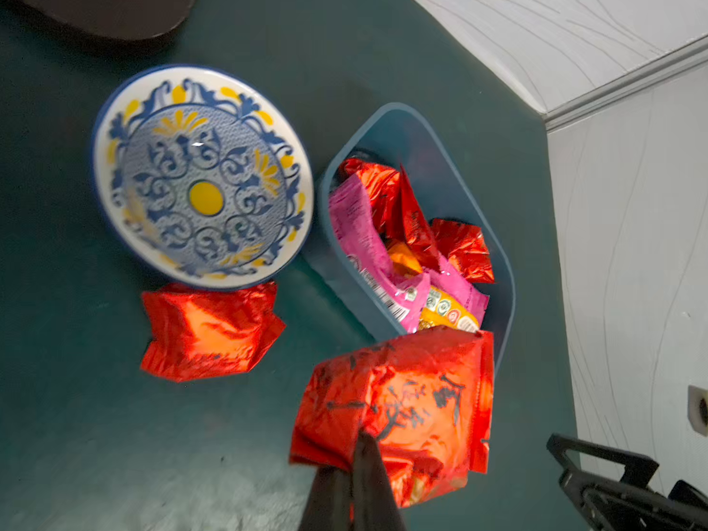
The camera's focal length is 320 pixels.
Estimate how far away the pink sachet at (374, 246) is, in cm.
24.2
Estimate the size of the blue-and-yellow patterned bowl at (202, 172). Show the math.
Physical span: about 11.6 cm
Edges: (124, 241), (279, 112)
Span in pixels = sqrt((279 - 124)^2 + (241 - 112)^2) = 202 px
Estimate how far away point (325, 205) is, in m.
0.211
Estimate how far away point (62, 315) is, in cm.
17.4
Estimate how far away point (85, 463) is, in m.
0.173
